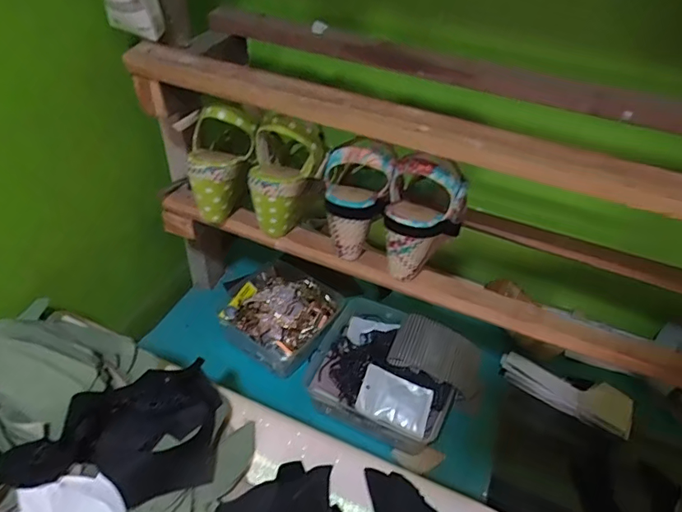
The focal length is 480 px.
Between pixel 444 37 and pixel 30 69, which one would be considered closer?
pixel 30 69

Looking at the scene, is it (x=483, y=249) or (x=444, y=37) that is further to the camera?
(x=483, y=249)

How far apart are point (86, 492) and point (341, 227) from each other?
36.9 cm

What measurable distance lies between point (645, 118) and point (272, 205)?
41.5 cm

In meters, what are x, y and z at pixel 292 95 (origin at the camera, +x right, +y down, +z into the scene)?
(-0.048, -0.160, 0.477)

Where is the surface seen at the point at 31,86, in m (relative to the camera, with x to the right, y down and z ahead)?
(-0.349, -0.192, 0.541)

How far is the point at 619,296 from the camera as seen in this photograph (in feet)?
2.780

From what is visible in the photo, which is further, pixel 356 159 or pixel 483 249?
pixel 483 249

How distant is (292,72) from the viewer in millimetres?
829

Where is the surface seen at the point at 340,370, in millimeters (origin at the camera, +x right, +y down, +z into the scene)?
(-1, 167, 696)

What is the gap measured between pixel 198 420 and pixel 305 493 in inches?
5.32

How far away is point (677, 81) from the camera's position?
2.108 feet

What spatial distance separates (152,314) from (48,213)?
0.959ft

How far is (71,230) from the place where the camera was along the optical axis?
2.136ft

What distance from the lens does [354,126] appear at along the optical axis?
46.5cm

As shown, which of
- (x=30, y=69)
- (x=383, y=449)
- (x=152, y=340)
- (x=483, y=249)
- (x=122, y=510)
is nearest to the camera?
(x=122, y=510)

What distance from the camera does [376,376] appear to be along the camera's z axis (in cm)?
66.2

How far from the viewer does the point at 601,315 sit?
894mm

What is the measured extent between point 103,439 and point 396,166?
412 mm

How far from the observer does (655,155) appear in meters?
0.677

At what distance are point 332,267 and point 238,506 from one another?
0.920 ft

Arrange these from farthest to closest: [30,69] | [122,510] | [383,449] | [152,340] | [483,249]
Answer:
[483,249] → [152,340] → [383,449] → [30,69] → [122,510]

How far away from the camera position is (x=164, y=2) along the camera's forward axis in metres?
0.569
